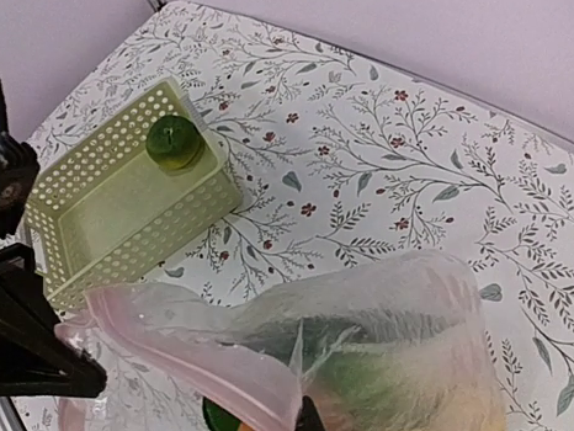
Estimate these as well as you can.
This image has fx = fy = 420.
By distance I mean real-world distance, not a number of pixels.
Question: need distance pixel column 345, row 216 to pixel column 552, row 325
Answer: About 25 centimeters.

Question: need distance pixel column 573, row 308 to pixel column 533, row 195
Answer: About 13 centimeters.

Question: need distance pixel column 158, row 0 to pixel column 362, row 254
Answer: About 78 centimeters.

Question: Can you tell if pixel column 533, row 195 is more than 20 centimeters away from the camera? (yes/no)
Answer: Yes.

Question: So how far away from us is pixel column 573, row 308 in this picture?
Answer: About 33 centimeters.

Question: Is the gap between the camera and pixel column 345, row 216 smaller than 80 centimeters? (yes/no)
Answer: Yes.

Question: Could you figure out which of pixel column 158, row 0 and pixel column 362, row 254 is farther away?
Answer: Pixel column 158, row 0.

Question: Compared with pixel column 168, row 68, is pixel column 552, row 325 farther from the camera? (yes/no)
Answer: No.

